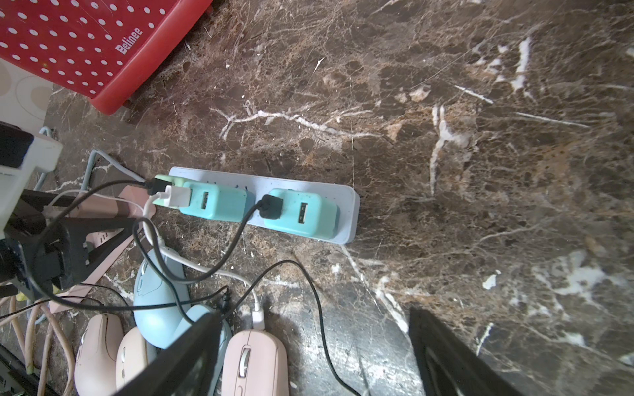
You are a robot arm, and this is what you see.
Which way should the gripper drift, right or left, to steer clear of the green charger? right
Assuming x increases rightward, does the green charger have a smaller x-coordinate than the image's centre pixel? yes
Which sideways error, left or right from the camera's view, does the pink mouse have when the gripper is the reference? left
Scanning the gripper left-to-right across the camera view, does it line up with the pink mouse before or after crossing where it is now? before
